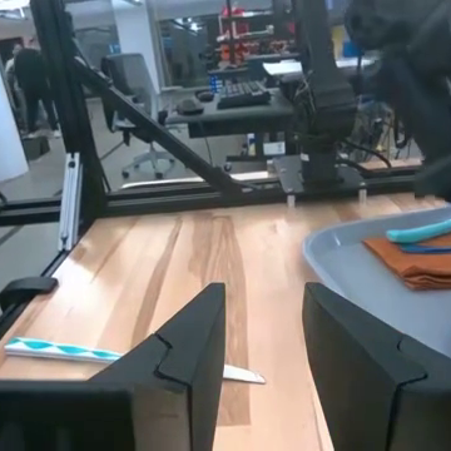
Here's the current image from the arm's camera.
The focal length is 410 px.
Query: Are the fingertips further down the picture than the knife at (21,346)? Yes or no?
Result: No
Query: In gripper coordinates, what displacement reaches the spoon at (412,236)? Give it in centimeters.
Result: Right 19.8 centimeters, down 11.0 centimeters, forward 32.4 centimeters
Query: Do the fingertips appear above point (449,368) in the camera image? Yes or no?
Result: Yes
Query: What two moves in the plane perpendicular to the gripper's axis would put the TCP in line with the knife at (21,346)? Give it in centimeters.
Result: Left 18.9 centimeters, down 16.6 centimeters
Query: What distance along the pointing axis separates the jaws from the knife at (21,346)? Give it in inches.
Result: Roughly 7.9 inches
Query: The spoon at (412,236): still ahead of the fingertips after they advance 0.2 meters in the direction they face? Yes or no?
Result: Yes
